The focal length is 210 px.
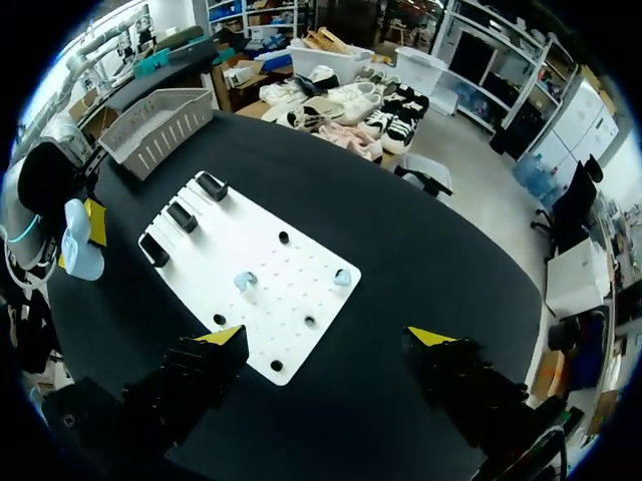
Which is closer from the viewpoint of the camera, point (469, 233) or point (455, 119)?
point (469, 233)

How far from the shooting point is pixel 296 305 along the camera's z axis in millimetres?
222

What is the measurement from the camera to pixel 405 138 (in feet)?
2.139

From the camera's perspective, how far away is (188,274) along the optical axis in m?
0.223

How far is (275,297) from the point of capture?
223mm

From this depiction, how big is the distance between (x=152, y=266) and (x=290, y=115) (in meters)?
0.660

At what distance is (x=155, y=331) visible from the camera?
196mm

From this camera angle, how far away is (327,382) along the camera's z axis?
19.8 cm

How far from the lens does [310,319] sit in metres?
0.213

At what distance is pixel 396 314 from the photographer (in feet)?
0.761

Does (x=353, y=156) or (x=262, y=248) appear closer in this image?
(x=262, y=248)

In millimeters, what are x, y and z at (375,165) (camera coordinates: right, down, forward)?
(83, -142, 322)

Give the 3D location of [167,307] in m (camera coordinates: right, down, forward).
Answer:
(-0.204, 0.071, 0.210)

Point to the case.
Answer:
(79, 249)

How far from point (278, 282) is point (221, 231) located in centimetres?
10.3

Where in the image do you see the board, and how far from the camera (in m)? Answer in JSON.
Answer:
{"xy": [205, 241], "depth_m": 0.242}

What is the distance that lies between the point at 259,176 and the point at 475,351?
0.323m

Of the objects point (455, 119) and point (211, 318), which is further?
point (455, 119)

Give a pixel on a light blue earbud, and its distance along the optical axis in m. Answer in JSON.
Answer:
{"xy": [244, 282], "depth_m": 0.199}

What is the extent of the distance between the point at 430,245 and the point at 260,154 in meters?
0.302
